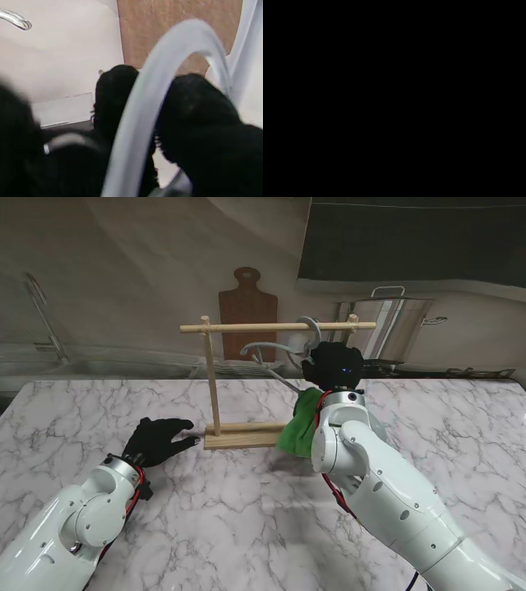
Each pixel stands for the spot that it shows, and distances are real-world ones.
Going straight from the spot at pixel (41,42) to the spot at pixel (246,146) covers 11.5 in.
Going straight from the spot at pixel (82,109) to the spot at pixel (74,118) covers 0.6 in.
Going straight from the spot at pixel (124,10) to the spot at pixel (15,2) covers 4.9 in.
Looking through the camera, the spot at pixel (246,146) is about 2.9 in away.
The camera is separated from the spot at pixel (74,118) by 13.7 in.
The spot at pixel (11,65) lies at roughly 12.6 in from the camera.
